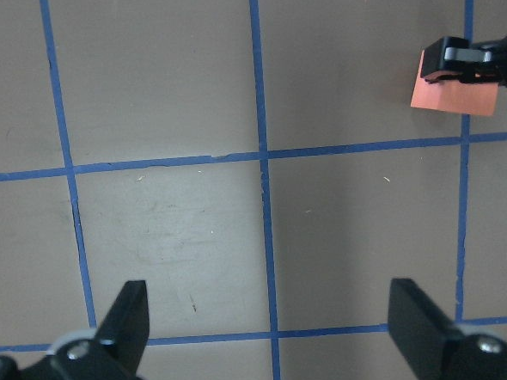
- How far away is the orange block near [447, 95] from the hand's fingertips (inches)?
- 13.6 in
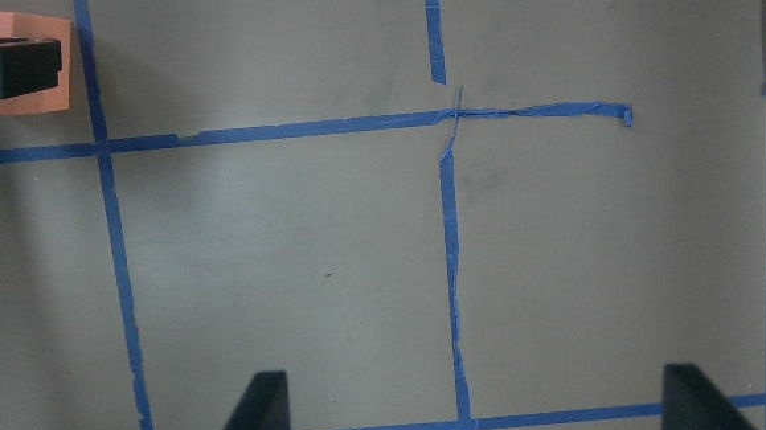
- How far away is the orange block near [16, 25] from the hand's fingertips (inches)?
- 14.0 in
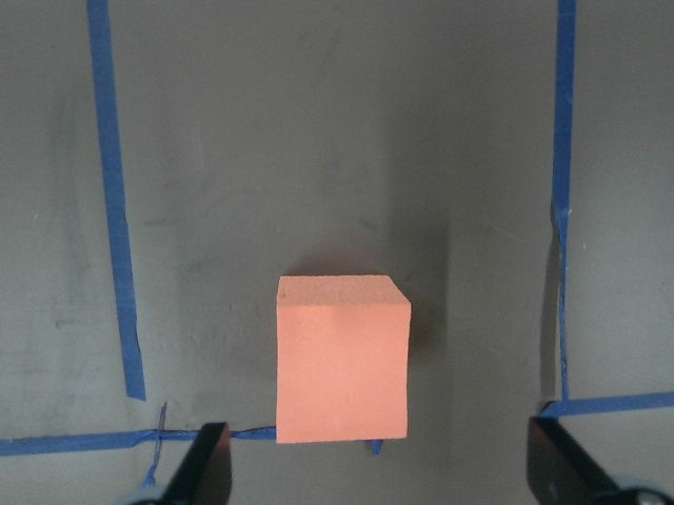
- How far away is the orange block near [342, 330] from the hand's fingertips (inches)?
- 2.2 in
